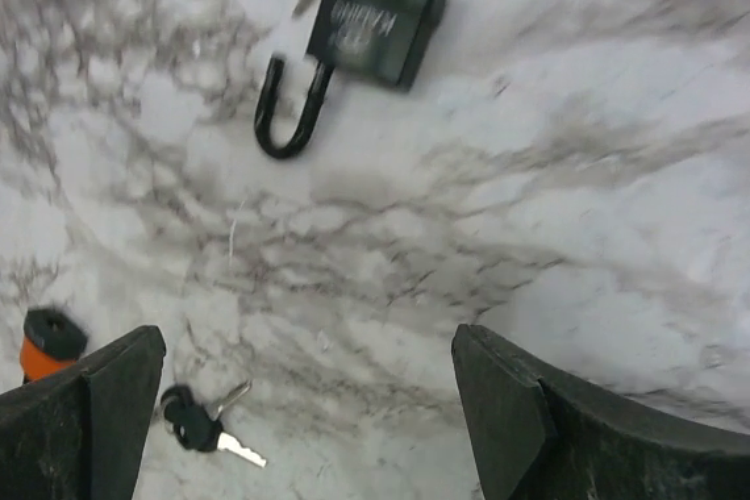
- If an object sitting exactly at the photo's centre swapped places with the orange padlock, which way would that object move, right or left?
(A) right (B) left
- B
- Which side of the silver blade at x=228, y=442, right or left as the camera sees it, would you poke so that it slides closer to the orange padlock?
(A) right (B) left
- A
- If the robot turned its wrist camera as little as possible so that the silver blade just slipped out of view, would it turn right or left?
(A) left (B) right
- B
